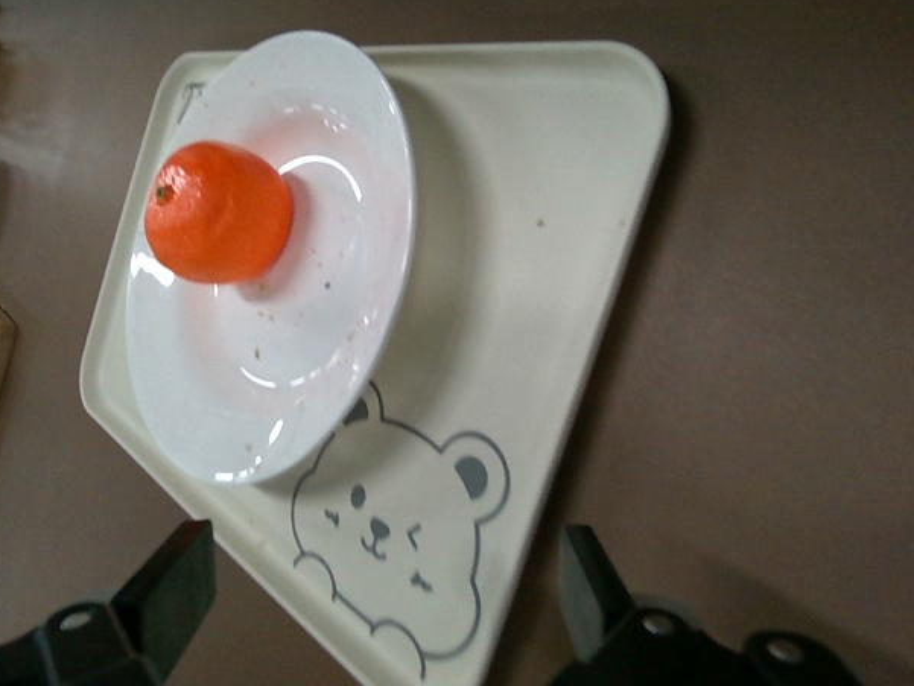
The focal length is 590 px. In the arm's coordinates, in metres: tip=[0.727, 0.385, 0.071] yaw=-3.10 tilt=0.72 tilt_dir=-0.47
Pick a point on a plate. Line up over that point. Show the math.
Plate: pixel (320, 122)
Going straight down, the gripper lands at: (512, 514)
Gap right in the picture ≈ -0.097 m
Gap up in the picture ≈ 0.191 m
Picture right, in the arm's axes = (cos(yaw), sin(yaw)) = (cos(-3.10), sin(-3.10)) = (-0.999, -0.042)
Picture up, in the arm's axes = (-sin(yaw), cos(yaw)) = (0.042, -0.999)
Move = gap right · picture right + gap up · picture up = -0.097 · (-0.999, -0.042) + 0.191 · (0.042, -0.999) = (0.105, -0.187) m
Target = tip + move = (0.727, 0.385) + (0.105, -0.187) = (0.832, 0.198) m
Distance to move = √(0.105² + (-0.187)²) = 0.214 m
Lined up before moving (within 0.02 m)? 0.214 ≥ 0.02, so no
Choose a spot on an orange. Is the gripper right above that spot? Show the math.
Orange: pixel (219, 210)
Going straight down, the gripper lands at: (512, 514)
Gap right in the picture ≈ -0.124 m
Gap up in the picture ≈ 0.137 m
Picture right, in the arm's axes = (cos(yaw), sin(yaw)) = (cos(-3.10), sin(-3.10)) = (-0.999, -0.042)
Picture up, in the arm's axes = (-sin(yaw), cos(yaw)) = (0.042, -0.999)
Move = gap right · picture right + gap up · picture up = -0.124 · (-0.999, -0.042) + 0.137 · (0.042, -0.999) = (0.130, -0.132) m
Target = tip + move = (0.727, 0.385) + (0.130, -0.132) = (0.857, 0.253) m
Distance to move = √(0.130² + (-0.132)²) = 0.185 m
Lined up (within 0.02 m)? 0.185 ≥ 0.02, so no
